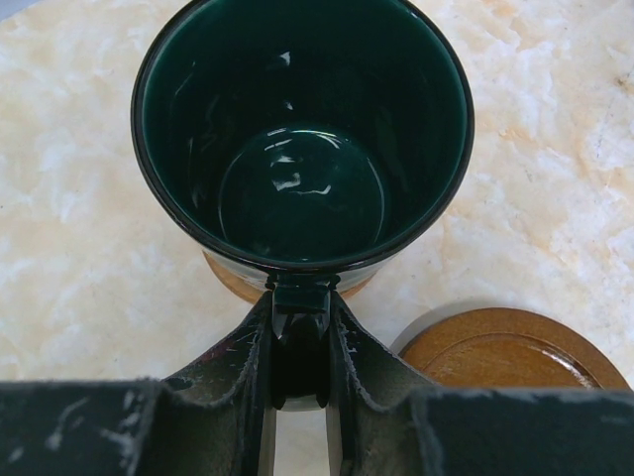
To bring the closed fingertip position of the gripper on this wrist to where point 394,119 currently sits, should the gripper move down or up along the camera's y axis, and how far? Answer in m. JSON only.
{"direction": "up", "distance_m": 0.062}

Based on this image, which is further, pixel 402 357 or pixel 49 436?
pixel 402 357

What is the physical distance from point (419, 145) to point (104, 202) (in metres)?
0.149

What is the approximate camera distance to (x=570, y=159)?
0.707 ft

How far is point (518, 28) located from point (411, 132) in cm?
15.6

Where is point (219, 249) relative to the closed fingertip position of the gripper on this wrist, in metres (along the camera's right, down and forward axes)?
(-0.019, -0.019, -0.047)

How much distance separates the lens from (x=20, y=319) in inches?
7.22

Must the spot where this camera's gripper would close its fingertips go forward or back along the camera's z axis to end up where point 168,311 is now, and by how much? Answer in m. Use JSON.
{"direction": "forward", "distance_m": 0.038}

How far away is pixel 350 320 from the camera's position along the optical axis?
0.368 ft

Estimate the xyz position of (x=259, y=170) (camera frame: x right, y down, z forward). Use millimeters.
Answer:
(-22, -26, 167)

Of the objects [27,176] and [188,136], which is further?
[27,176]

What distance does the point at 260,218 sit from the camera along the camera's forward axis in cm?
16.5

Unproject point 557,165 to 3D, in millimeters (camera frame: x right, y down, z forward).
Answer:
(121, -37, 214)

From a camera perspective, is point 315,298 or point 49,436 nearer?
point 49,436

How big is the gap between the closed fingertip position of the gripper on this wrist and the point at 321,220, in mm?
33

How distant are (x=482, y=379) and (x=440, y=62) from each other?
12.3 centimetres

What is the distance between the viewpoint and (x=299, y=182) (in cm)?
16.7

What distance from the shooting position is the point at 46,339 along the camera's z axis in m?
0.181

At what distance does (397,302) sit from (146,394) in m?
0.165

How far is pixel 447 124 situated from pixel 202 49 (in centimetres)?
7.5

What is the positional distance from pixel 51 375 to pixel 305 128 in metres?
0.147

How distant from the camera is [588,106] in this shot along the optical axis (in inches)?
8.89

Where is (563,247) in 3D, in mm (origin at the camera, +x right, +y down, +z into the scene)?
(116, 4, 200)

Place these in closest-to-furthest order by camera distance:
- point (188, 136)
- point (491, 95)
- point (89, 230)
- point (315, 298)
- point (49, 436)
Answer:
point (49, 436) → point (315, 298) → point (188, 136) → point (89, 230) → point (491, 95)

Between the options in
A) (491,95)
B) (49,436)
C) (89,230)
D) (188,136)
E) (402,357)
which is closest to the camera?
(49,436)

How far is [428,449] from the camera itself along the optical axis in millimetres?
32

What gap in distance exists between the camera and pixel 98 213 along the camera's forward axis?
0.655 feet
